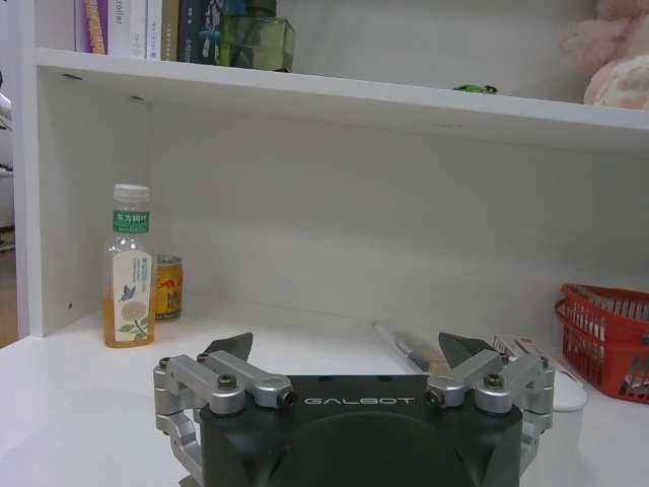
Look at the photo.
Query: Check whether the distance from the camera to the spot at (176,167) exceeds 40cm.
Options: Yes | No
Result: Yes
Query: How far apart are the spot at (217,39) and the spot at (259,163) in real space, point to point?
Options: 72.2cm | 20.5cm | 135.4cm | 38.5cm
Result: 20.5cm
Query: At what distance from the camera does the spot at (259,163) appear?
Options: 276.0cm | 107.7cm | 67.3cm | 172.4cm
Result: 67.3cm
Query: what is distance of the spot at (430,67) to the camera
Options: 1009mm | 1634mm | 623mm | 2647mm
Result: 623mm
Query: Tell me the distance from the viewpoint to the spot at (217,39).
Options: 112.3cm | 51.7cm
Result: 51.7cm
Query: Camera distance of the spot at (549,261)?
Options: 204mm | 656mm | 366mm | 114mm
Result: 656mm
